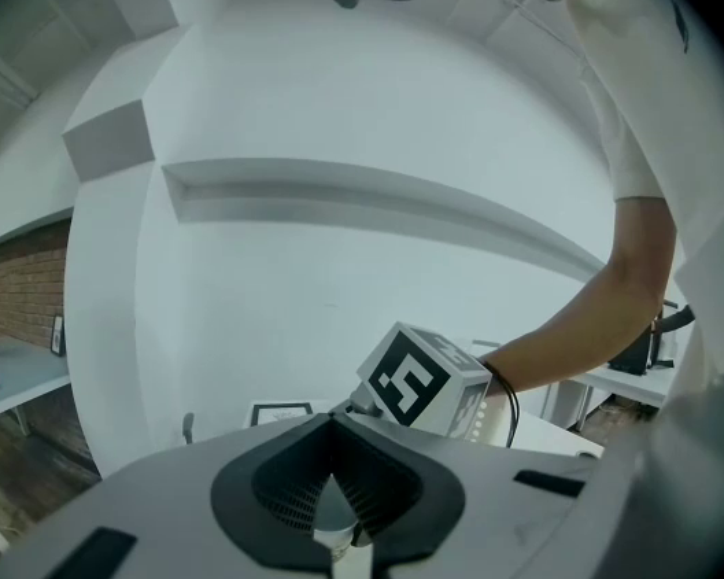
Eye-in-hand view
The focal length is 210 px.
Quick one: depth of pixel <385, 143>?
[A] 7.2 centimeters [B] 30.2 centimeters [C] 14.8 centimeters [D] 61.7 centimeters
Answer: [D] 61.7 centimeters
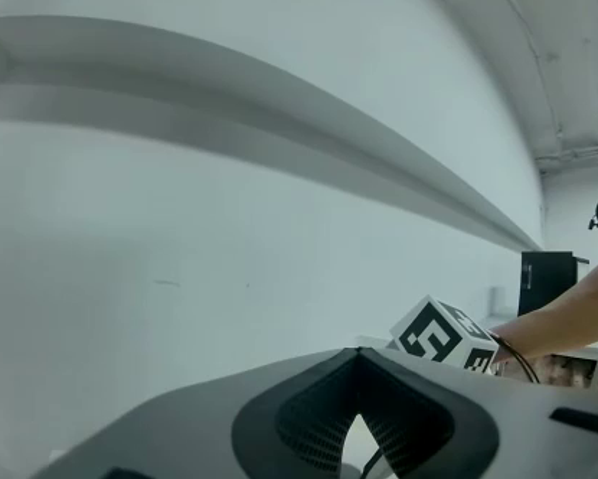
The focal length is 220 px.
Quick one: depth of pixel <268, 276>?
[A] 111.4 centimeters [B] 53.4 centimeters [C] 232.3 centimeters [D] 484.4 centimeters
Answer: [B] 53.4 centimeters
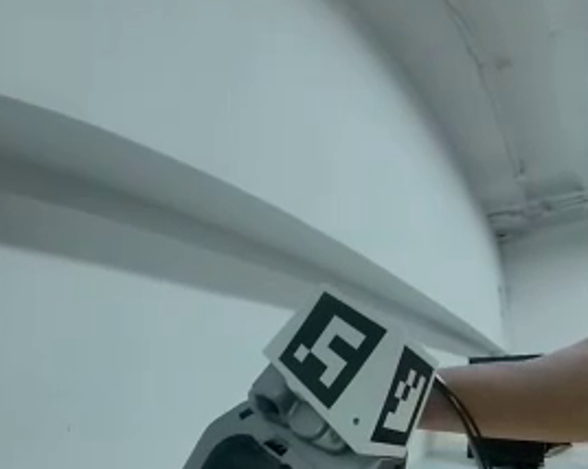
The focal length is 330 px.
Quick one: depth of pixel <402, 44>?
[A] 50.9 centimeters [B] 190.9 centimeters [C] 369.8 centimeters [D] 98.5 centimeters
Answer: [B] 190.9 centimeters
